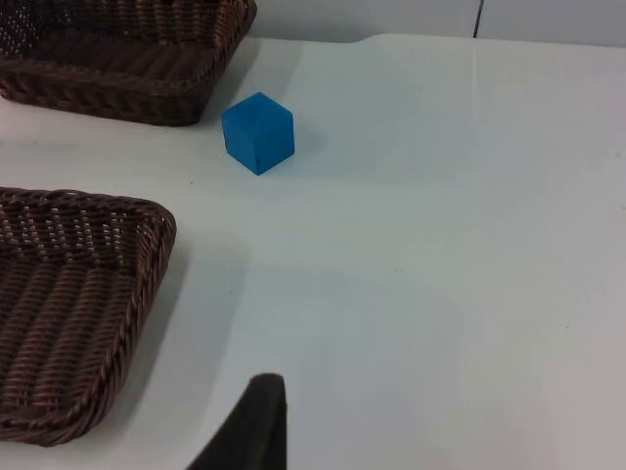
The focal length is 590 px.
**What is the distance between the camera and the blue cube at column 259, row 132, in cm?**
54.0 cm.

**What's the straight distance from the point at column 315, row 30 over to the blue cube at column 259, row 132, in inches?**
10.8 in.

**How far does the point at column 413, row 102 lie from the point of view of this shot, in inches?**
25.4 in.

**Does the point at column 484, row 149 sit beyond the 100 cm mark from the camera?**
No.

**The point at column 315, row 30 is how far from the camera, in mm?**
749 mm.

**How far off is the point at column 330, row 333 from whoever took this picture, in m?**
0.454 m.

